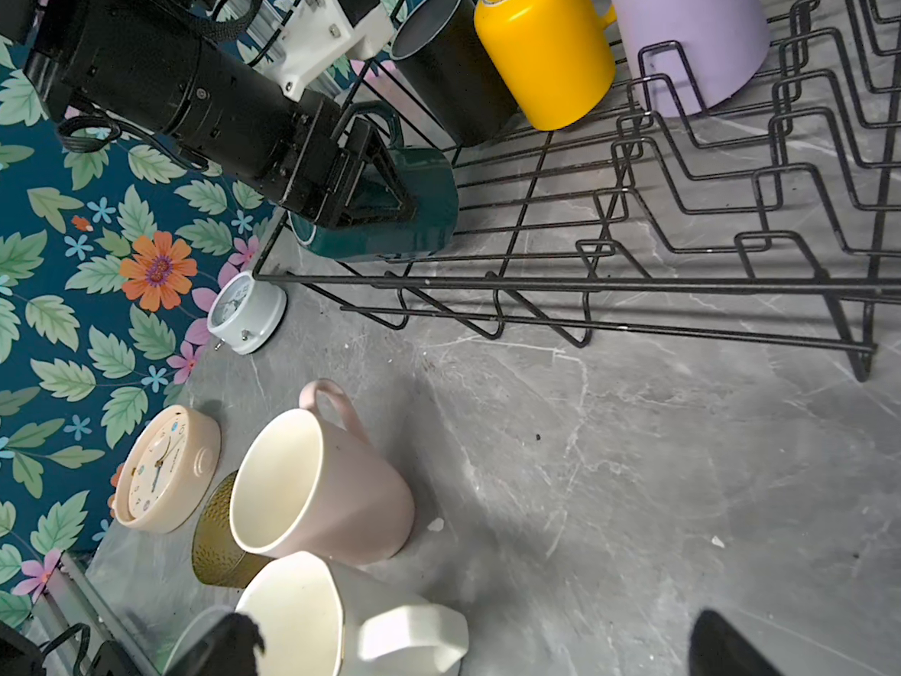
Reading the photo as a north-up map, which of the black mug at (439, 54) or the dark green mug at (413, 238) would you reach first when walking in from its northern edge?
Answer: the black mug
Suppose the picture is drawn on a screen starting at its bottom row. Which shows up first, the black mug at (439, 54) or the white mug at (363, 653)?
Answer: the white mug
